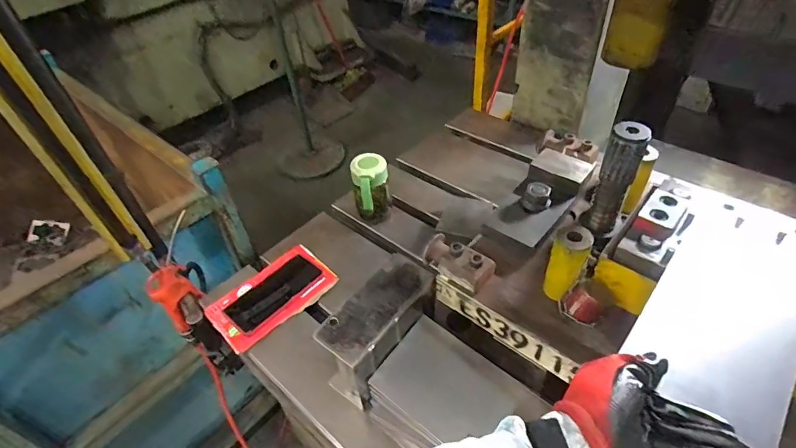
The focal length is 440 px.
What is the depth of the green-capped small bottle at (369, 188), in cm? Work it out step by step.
Edges: (366, 152), (375, 223)
Actual size ~ 13.3 cm
Size in pixels = sqrt((375 - 366)**2 + (223 - 152)**2) = 72 px
Distance = focal length * actual size / size in pixels = 440 * 13.3 / 72 = 81.3 cm
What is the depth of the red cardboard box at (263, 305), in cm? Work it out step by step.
Edges: (220, 334), (323, 262)
Actual size ~ 21.0 cm
Size in pixels = sqrt((323 - 220)**2 + (334 - 262)**2) = 126 px
Distance = focal length * actual size / size in pixels = 440 * 21.0 / 126 = 73.3 cm
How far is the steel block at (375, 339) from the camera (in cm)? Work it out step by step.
Edges: (405, 258), (331, 387)
Actual size ~ 20.0 cm
Size in pixels = sqrt((405 - 331)**2 + (387 - 258)**2) = 149 px
Distance = focal length * actual size / size in pixels = 440 * 20.0 / 149 = 59.1 cm
